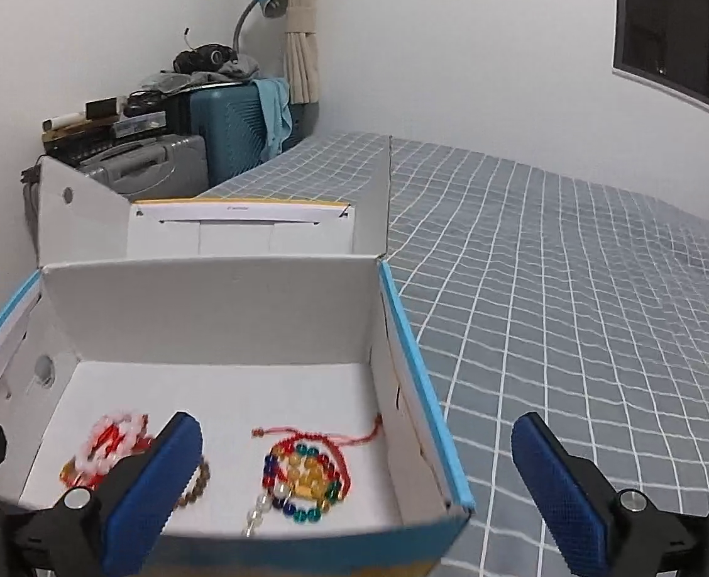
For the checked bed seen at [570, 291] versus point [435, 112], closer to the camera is the checked bed seen at [570, 291].
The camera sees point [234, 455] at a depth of 28.1 centimetres.
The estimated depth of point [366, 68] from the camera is 115.0 centimetres.
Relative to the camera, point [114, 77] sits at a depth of 79.8 centimetres.
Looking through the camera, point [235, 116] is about 95.5 centimetres away.
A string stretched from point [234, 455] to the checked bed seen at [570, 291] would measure 54.4 centimetres.
